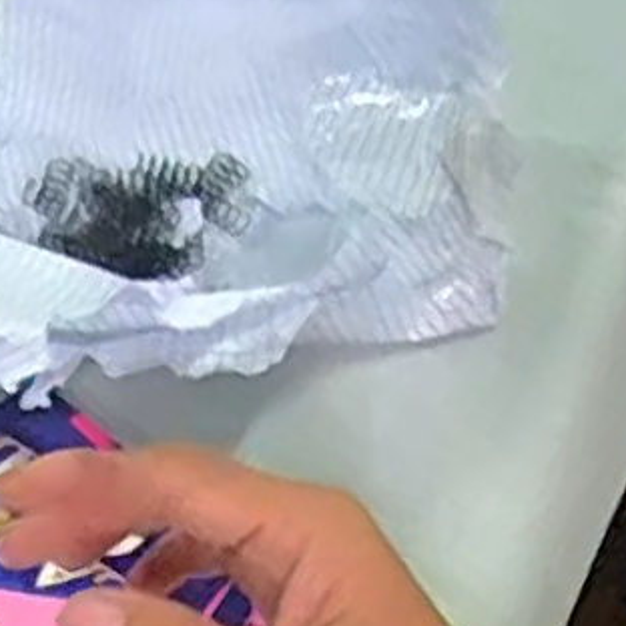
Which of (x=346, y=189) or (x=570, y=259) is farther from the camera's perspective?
(x=570, y=259)

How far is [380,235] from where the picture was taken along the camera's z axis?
0.49m

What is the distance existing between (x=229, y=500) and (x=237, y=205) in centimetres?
30.5

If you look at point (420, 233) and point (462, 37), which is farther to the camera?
point (462, 37)

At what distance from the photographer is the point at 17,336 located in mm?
467

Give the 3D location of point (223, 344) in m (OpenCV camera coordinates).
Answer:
(-0.032, 0.011, 0.465)

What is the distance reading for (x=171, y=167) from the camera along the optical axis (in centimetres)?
60.3

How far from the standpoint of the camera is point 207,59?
0.62 m

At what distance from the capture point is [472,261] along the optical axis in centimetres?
53.1

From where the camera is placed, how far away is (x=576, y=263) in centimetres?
58.7

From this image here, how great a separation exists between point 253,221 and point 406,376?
10.7cm

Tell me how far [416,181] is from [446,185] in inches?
0.80

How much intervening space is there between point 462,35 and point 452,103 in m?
0.07

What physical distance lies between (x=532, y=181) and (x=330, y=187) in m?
0.11

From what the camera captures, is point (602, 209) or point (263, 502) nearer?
point (263, 502)

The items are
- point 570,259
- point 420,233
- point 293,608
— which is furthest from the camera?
point 570,259

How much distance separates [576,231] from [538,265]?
33 mm

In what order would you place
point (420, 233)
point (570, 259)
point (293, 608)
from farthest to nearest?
point (570, 259)
point (420, 233)
point (293, 608)

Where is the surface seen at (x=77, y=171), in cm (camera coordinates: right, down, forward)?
(-11.0, -6.6, 60.1)

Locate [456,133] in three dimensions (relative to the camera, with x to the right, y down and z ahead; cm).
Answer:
(5.8, -7.2, 53.0)

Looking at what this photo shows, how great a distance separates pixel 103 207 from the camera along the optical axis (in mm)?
579

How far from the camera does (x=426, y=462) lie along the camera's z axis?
52.0 centimetres

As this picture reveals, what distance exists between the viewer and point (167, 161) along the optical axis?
605 millimetres
